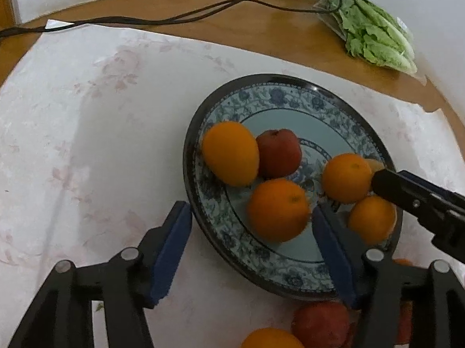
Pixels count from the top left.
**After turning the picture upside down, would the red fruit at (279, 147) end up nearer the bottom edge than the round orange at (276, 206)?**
Yes.

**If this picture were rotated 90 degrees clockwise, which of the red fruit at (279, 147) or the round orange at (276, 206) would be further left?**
The round orange.

